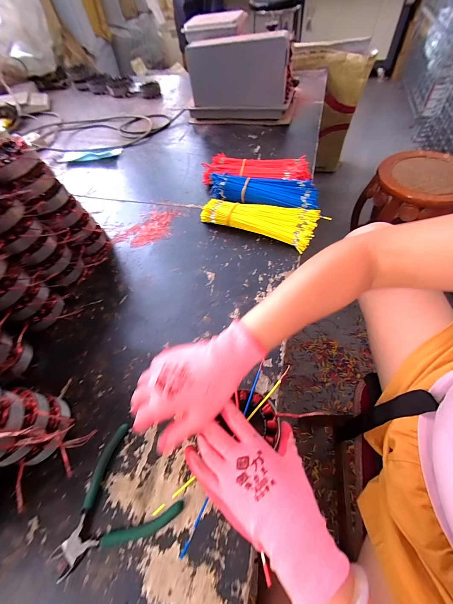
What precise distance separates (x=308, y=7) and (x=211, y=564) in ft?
9.734

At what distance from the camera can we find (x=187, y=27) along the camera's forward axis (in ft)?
2.518

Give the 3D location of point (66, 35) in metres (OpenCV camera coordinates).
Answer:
(-0.889, -1.482, 1.399)

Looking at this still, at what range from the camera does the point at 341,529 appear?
70.8cm

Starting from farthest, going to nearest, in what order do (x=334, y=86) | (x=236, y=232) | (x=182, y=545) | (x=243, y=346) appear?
(x=334, y=86)
(x=236, y=232)
(x=182, y=545)
(x=243, y=346)

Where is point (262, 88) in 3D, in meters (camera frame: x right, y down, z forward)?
(0.126, -0.761, 0.902)

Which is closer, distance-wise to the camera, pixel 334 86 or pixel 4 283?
pixel 4 283

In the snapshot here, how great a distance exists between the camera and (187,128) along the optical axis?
882 mm

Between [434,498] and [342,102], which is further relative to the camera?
[342,102]

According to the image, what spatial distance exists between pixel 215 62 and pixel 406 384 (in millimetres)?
1030

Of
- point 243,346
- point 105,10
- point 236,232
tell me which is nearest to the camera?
point 243,346

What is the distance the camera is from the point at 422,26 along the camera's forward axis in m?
1.594

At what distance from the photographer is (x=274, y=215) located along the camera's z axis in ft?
1.777

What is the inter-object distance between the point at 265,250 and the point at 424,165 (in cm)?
82.4

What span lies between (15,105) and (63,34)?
2.589 feet

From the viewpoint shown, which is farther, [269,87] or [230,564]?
[269,87]

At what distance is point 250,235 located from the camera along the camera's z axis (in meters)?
0.557

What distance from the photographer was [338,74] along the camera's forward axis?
104.5cm

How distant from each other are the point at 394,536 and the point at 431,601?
0.060 metres

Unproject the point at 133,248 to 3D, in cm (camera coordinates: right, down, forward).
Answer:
(-20.9, -12.1, 57.9)

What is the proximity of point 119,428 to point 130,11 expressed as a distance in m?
2.740

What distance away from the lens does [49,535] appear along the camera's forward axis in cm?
31.9

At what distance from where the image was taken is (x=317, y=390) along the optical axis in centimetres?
91.2
